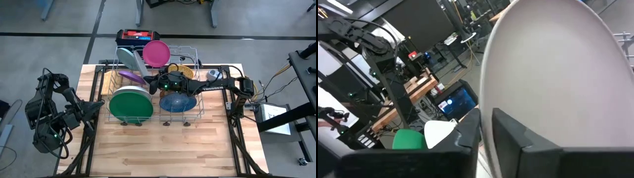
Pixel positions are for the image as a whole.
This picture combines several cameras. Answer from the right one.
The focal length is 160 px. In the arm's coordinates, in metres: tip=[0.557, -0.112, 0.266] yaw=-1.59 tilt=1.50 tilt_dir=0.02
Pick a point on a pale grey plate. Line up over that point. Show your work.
Pale grey plate: pixel (555, 79)
Where the gripper would land: (490, 114)
Gap right in the image ≈ 0.059 m
Gap up in the image ≈ 0.055 m
Image right, in the arm's axes = (cos(yaw), sin(yaw)) = (cos(-1.59), sin(-1.59)) = (-0.019, -1.000)
Image up, in the arm's axes = (-sin(yaw), cos(yaw)) = (1.000, -0.019)
Move = gap right * image right + gap up * image up = 0.059 * (-0.019, -1.000) + 0.055 * (1.000, -0.019) = (0.054, -0.060) m
Goal = tip + move = (0.557, -0.112) + (0.054, -0.060) = (0.611, -0.172) m
Distance to move = sqrt(0.054^2 + (-0.060)^2) = 0.081 m
Lined up before the move (within 0.02 m)? 0.081 >= 0.02, so no
